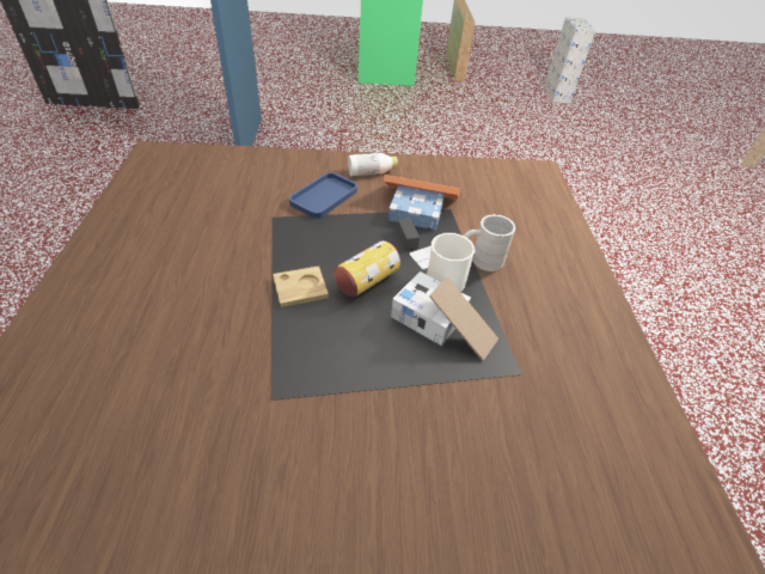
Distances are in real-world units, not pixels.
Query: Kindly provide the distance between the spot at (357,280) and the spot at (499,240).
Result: 0.292 meters.
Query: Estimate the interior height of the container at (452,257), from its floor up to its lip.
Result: 0.084 meters.
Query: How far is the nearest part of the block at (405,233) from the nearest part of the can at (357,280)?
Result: 0.066 meters.
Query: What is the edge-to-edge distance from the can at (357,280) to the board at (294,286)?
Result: 0.021 meters.
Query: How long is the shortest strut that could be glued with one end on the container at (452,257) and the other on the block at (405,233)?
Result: 0.070 meters.
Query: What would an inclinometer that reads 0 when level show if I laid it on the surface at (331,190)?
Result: 0°.
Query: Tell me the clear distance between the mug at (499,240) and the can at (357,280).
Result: 0.132 meters.
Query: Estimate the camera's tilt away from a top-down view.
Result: 45°.
